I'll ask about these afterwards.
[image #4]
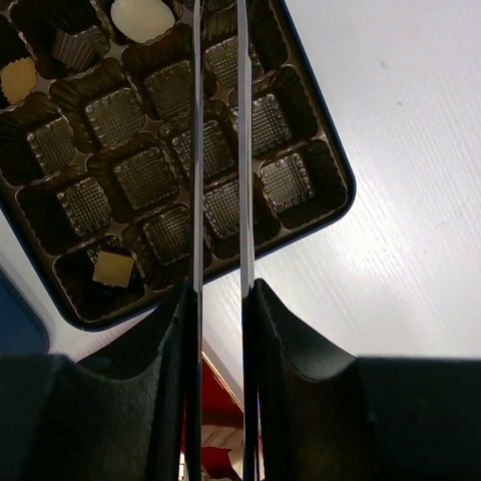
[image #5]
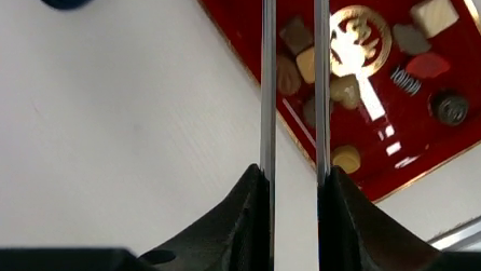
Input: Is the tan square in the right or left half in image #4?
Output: Left.
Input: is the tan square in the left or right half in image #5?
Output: Right.
